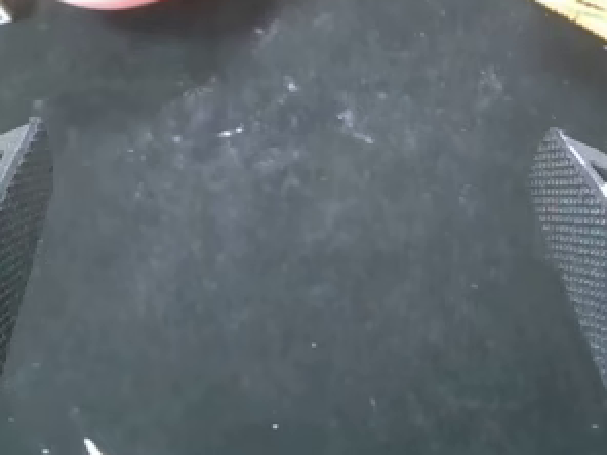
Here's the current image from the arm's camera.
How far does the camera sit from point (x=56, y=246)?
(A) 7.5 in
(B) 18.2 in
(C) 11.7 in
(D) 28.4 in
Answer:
C
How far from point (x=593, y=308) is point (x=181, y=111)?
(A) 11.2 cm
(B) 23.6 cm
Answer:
B
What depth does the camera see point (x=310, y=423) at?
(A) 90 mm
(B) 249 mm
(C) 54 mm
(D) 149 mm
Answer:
B
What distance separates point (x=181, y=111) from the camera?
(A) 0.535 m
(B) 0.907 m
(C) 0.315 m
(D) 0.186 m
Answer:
C
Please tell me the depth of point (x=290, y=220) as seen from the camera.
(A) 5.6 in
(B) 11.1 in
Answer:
B
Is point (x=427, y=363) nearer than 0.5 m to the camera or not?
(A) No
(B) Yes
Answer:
B
